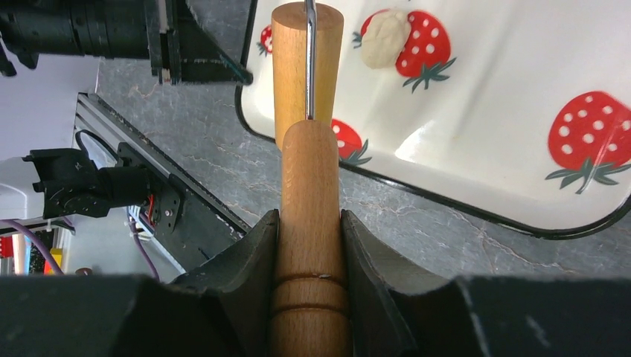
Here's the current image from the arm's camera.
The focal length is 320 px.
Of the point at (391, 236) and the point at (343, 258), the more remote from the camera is the point at (391, 236).
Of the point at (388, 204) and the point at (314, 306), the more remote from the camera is the point at (388, 204).
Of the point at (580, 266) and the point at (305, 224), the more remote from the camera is the point at (580, 266).
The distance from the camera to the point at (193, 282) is 6.8 cm.
